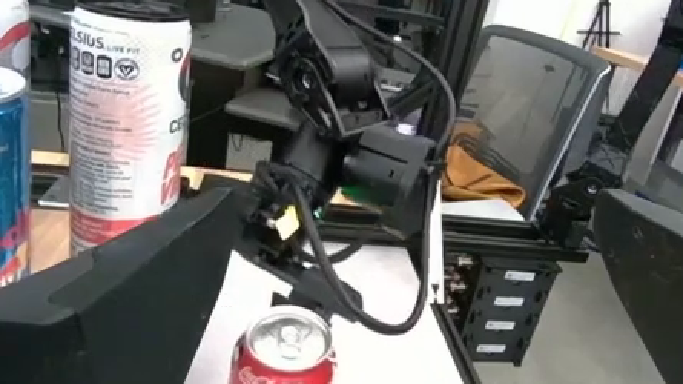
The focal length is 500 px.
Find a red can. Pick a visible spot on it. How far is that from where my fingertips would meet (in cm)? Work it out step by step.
Where the fingertips would meet: pixel (413, 208), depth ≈ 11.0 cm
Red can: pixel (281, 354), depth ≈ 21.8 cm
Forward = object depth − fingertip depth = 21.8 − 11.0 = 10.8 cm
Right of the fingertips ≈ -4.8 cm
Down from the fingertips ≈ 8.3 cm
Straight-line distance = √(forward² + right² + down²) = √(10.8² + (-4.8)² + 8.3²) = 14.4 cm
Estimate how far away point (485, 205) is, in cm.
102.5
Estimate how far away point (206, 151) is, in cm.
92.7
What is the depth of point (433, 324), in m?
0.53
